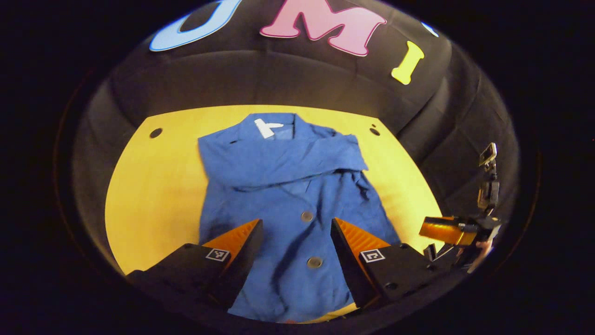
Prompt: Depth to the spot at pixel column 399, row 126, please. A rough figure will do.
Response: 64 centimeters

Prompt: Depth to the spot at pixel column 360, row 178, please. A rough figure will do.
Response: 29 centimeters

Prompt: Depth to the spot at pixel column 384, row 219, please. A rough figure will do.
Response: 24 centimeters

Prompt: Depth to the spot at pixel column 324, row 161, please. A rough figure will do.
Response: 31 centimeters

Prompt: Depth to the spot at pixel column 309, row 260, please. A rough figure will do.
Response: 18 centimeters

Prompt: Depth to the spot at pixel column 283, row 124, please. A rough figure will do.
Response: 39 centimeters

